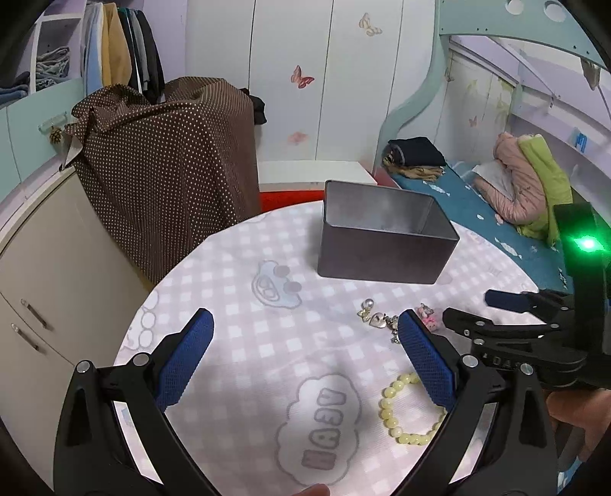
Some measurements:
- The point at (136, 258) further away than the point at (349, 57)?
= nope
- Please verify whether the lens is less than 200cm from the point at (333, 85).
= yep
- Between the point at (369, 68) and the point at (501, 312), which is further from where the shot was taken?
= point at (369, 68)
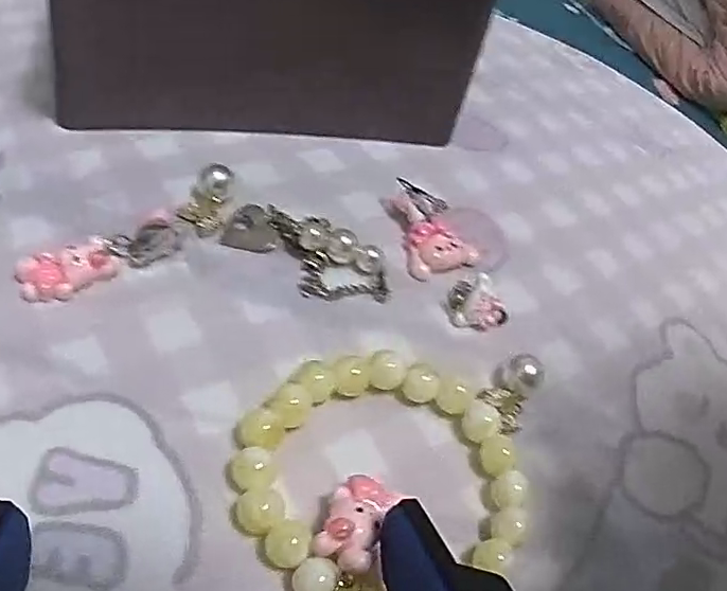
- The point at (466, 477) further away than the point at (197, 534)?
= yep
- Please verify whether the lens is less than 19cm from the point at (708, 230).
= nope
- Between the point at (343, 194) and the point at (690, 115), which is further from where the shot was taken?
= point at (690, 115)
